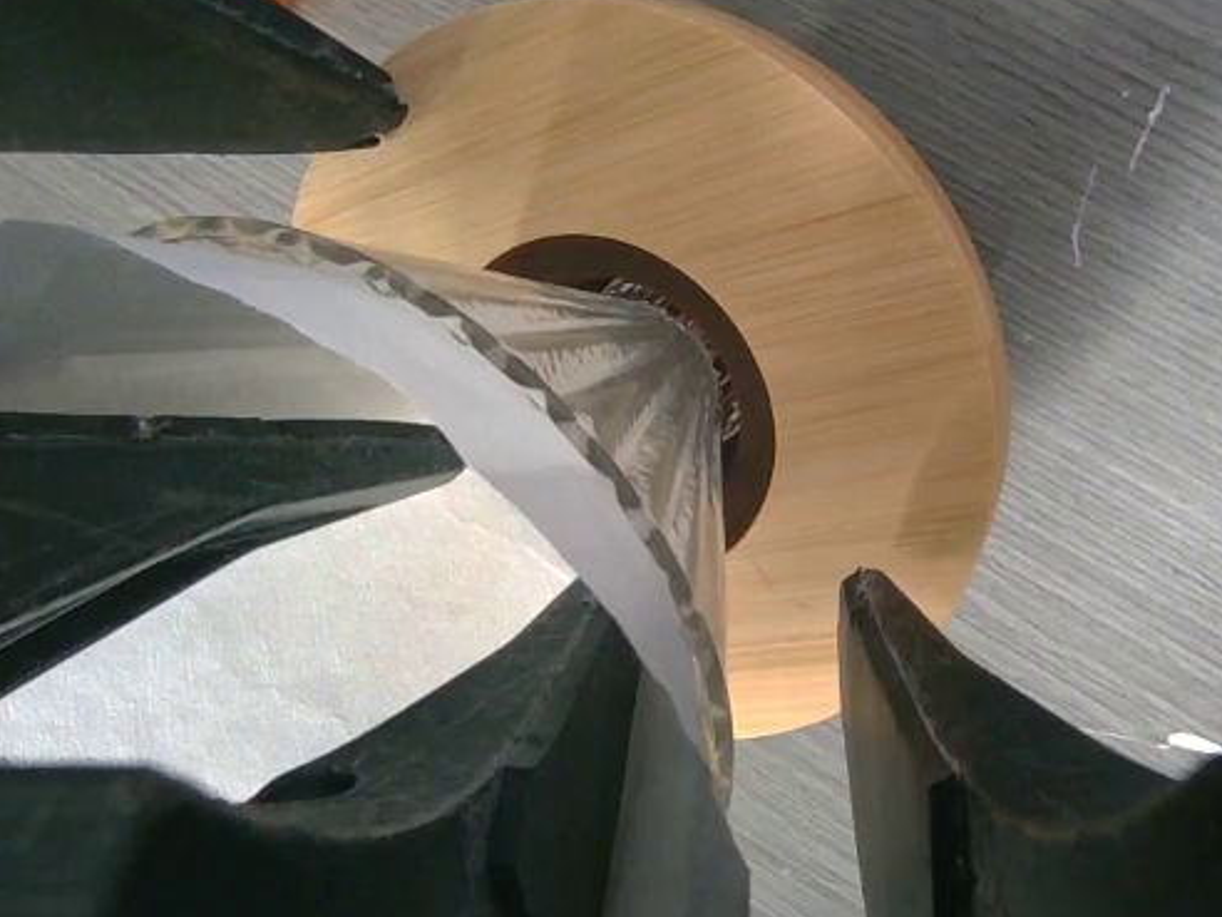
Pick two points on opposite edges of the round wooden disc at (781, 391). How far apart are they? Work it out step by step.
Actual size ≈ 10.6 cm
Edges: (460, 19), (959, 596)
Size in pixels = √((959 − 460)² + (596 − 19)²) = 763 px
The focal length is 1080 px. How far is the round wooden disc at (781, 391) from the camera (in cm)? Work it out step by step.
Depth = focal length × actual size / size in pixels = 1080 × 10.6 / 763 = 15.0 cm
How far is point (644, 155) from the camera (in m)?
0.144
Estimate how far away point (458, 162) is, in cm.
15.5
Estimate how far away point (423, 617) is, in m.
0.168
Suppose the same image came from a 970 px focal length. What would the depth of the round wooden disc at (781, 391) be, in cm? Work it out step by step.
Depth = focal length × actual size / size in pixels = 970 × 10.6 / 763 = 13.5 cm
